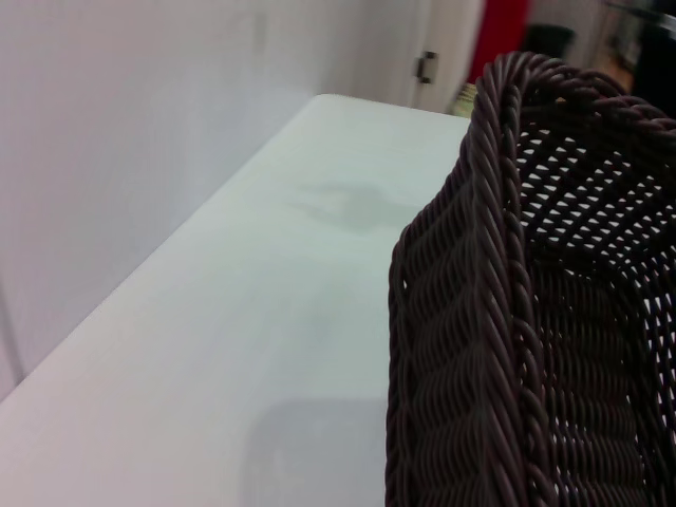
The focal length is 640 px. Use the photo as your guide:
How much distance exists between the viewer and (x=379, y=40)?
120.7cm

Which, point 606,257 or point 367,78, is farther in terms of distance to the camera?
point 367,78

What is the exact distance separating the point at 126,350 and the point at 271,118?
0.39m

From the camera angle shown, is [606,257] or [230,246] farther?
[230,246]

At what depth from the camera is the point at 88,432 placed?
16.96 inches

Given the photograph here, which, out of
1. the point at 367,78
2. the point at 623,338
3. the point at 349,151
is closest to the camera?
the point at 623,338

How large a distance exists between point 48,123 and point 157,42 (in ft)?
0.45

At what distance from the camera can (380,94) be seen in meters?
1.34

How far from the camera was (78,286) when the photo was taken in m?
0.49

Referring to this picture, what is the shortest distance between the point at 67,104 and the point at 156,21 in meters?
0.12

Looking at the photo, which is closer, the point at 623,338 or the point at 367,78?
the point at 623,338

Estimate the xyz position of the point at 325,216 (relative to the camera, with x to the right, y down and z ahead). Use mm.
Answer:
(-5, -42, 660)

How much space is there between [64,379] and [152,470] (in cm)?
10.7

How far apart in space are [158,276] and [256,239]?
0.333 ft

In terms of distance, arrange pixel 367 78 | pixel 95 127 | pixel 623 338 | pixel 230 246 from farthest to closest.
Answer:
pixel 367 78 → pixel 230 246 → pixel 95 127 → pixel 623 338

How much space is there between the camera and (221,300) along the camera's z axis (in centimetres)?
54.4

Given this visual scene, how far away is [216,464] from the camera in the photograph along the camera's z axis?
0.41 m

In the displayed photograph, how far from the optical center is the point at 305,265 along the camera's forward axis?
59.0 centimetres

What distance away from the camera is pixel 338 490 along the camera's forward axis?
0.40 meters

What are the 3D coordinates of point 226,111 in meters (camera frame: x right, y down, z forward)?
(-0.107, -0.148, 0.659)

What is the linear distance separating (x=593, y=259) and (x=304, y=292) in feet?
0.82

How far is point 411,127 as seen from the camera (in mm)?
849

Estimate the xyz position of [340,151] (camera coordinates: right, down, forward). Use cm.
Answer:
(1.2, -12.7, 78.1)
